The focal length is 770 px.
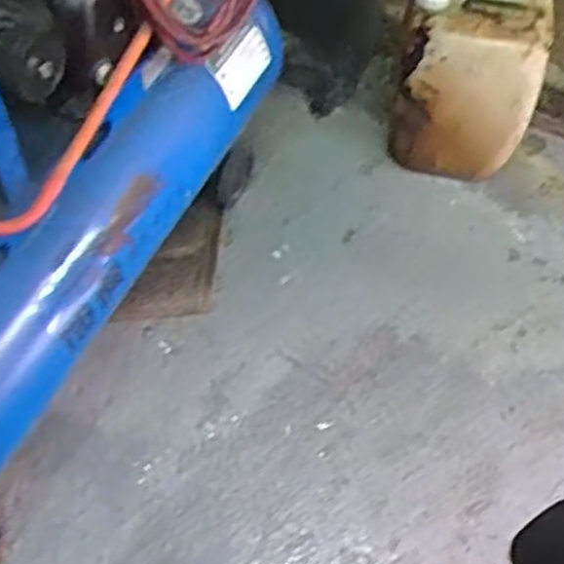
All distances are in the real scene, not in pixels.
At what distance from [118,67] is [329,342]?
770 millimetres

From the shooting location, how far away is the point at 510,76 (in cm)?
163.4

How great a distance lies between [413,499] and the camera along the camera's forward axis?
4.975ft

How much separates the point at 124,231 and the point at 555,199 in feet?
3.78

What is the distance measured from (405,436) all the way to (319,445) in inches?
7.10

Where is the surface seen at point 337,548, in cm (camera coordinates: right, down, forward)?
(10.6, 50.7, 148.6)

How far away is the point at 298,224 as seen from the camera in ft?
6.44

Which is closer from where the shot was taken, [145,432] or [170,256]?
[145,432]

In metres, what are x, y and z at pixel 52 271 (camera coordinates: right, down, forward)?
(-0.387, -0.019, 1.334)

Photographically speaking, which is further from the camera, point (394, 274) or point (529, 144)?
point (529, 144)

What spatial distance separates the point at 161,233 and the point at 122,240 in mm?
88

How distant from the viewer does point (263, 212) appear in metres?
1.96

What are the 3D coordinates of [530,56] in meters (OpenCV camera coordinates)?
(0.526, -0.479, 1.601)

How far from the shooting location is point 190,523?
1.53 m

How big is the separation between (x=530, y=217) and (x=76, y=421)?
1.19m

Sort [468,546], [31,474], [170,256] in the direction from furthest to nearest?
[170,256], [31,474], [468,546]

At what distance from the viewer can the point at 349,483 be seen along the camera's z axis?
1553 mm

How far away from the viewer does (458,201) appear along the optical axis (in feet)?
6.48

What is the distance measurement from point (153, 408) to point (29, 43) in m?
0.84

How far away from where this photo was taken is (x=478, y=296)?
5.978 ft

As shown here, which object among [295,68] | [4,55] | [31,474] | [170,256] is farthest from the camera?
[295,68]

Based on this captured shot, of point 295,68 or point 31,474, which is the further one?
point 295,68

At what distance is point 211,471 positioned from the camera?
62.31 inches
